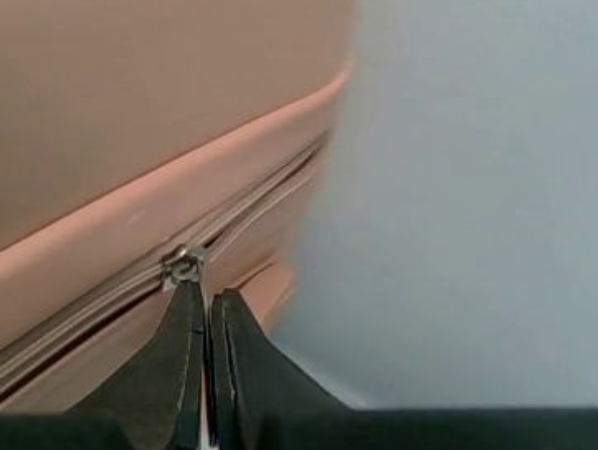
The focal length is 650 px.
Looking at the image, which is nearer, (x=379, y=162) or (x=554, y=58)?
(x=554, y=58)

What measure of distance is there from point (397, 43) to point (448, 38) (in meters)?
0.02

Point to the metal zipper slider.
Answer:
[184, 263]

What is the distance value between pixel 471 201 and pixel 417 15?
80 millimetres

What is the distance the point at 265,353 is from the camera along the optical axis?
0.343ft

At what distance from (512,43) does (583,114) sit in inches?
1.44

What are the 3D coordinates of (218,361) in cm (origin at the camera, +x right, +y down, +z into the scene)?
(-1.3, 2.1, 10.1)

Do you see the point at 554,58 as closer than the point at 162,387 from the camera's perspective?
No

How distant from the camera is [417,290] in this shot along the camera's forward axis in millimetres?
311

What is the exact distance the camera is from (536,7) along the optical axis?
0.792ft

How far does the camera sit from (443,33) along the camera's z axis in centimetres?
25.9

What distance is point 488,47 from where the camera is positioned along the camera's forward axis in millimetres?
254

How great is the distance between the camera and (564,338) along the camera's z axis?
0.944 feet

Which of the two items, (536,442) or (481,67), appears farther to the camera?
(481,67)

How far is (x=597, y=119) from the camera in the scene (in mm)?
248

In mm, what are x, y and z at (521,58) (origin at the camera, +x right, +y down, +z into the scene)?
(82, -62, 251)

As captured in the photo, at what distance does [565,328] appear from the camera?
0.29m

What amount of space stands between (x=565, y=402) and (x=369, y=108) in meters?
0.15
